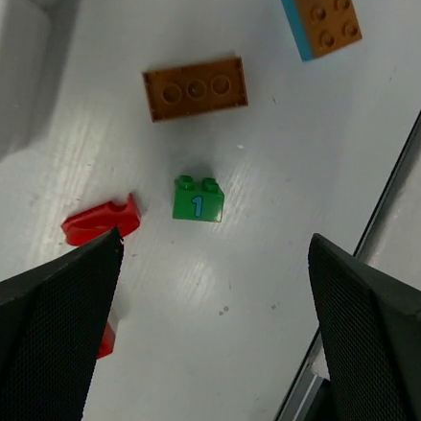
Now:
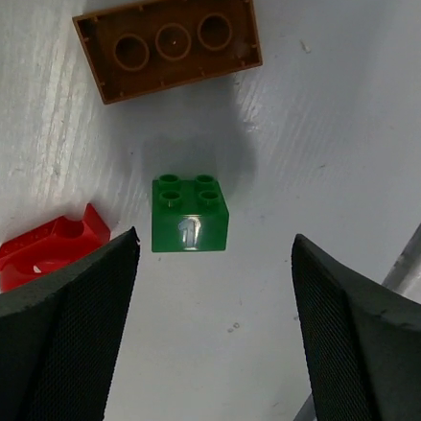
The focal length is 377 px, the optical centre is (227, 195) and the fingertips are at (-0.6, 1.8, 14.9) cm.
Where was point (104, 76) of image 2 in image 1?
[154, 106]
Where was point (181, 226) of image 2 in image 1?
[194, 201]
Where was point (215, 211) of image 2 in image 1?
[215, 193]
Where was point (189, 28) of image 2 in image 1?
[206, 82]
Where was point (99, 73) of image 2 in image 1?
[151, 104]
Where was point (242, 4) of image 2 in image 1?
[237, 71]
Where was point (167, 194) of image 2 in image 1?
[185, 180]
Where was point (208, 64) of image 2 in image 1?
[216, 103]
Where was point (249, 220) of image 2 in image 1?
[238, 216]
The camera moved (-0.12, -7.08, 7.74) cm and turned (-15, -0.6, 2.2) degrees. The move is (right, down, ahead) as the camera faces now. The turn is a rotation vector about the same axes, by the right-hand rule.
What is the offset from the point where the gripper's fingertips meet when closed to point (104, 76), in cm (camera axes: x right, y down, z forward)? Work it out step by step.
Match in image 1: (154, 106)
Lens distortion: small
Corrected for the turn = (154, 106) rotated by (15, 0.6, -2.2) degrees = (145, -4)
Disparity in y = -4 - 76 = -80 px
Pixels from centre = -4 - 195 = -199 px
Depth = (focal length * move down - pixels from centre * move ahead) / disparity = (377 * (-7.08) - (-199) * 7.74) / (-80) = (-2669.16 - (-1540.26)) / (-80) = -1128.9 / (-80) = 14.1 cm
Right of the camera = (x - centre x) * depth / focal length = (104 - 227) * 14.1 / 377 = -4.6 cm
Down from the camera = (y - centre y) * depth / focal length = (76 - 195) * 14.1 / 377 = -4.5 cm
From the fingertips = (right, down, depth) - fingertips = (-4.6, -4.5, 14.1) - (-0.6, 1.8, 14.9) = (-4.0, -6.3, -0.8) cm
Would the fingertips close on that exact spot? no
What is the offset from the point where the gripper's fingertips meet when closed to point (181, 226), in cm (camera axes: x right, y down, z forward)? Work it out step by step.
Match in image 1: (194, 201)
Lens distortion: small
Corrected for the turn = (194, 201) rotated by (15, 0.6, -2.2) degrees = (195, 102)
Disparity in y = 102 - 226 = -124 px
Pixels from centre = 102 - 195 = -93 px
Depth = (focal length * move down - pixels from centre * move ahead) / disparity = (377 * (-7.08) - (-93) * 7.74) / (-124) = (-2669.16 - (-719.82)) / (-124) = -1949.34 / (-124) = 15.7 cm
Right of the camera = (x - centre x) * depth / focal length = (181 - 227) * 15.7 / 377 = -1.9 cm
Down from the camera = (y - centre y) * depth / focal length = (226 - 195) * 15.7 / 377 = 1.3 cm
From the fingertips = (right, down, depth) - fingertips = (-1.9, 1.3, 15.7) - (-0.6, 1.8, 14.9) = (-1.3, -0.5, 0.8) cm
Would the fingertips close on that exact spot? maybe
